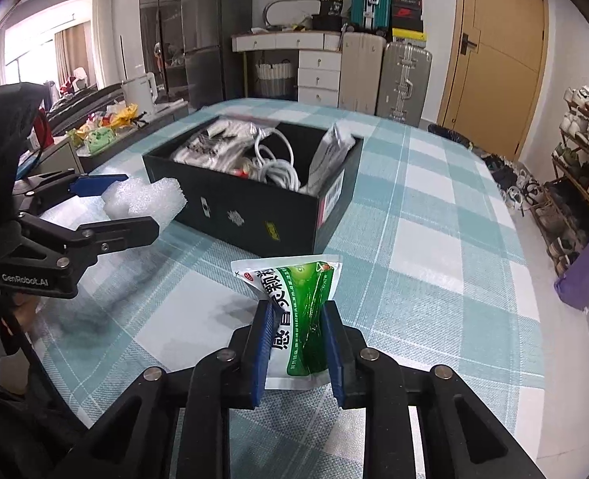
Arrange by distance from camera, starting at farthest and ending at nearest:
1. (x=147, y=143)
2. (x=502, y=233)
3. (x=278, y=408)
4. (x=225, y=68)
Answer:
(x=225, y=68) → (x=147, y=143) → (x=502, y=233) → (x=278, y=408)

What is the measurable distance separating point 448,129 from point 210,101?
2.076 m

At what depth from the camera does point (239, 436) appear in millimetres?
104

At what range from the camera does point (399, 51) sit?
1197mm

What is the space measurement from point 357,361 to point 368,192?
23.1cm

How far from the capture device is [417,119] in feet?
4.903

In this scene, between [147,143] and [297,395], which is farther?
[147,143]

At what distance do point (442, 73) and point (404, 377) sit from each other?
2387 millimetres

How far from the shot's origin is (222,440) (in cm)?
4.2

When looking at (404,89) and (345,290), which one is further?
(404,89)

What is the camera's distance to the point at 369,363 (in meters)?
0.070

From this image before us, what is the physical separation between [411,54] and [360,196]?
1.673 meters

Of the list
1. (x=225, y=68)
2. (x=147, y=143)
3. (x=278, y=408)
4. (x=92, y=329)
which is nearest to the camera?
(x=278, y=408)

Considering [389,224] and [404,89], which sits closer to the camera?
[389,224]

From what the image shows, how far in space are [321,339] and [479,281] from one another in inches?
7.02

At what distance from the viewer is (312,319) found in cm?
11.8

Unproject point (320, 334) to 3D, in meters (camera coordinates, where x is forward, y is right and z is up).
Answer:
(0.114, 0.013, -0.047)

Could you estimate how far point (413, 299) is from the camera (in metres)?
0.173

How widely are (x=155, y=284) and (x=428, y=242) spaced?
0.832 ft

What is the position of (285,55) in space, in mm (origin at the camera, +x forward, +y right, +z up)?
(1847, -89, 1745)

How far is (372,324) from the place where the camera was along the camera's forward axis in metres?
0.159

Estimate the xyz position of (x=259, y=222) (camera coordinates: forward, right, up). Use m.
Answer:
(0.172, -0.025, 0.012)

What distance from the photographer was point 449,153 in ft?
1.305
